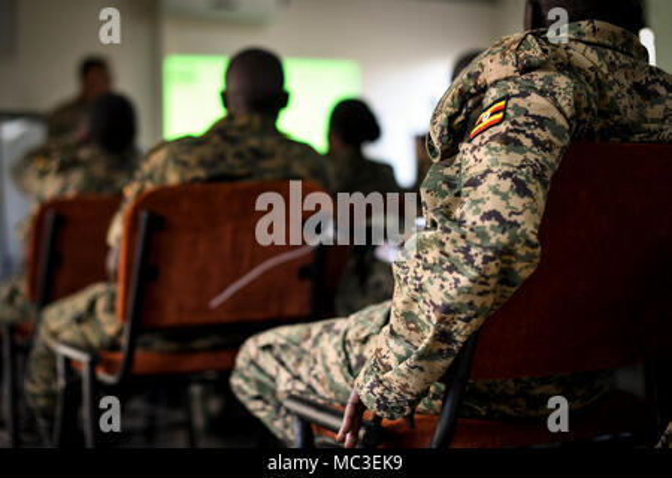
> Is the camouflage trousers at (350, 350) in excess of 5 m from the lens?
no
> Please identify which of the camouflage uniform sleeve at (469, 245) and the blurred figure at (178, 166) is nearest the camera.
the camouflage uniform sleeve
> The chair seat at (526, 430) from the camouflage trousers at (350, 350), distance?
0.31 m
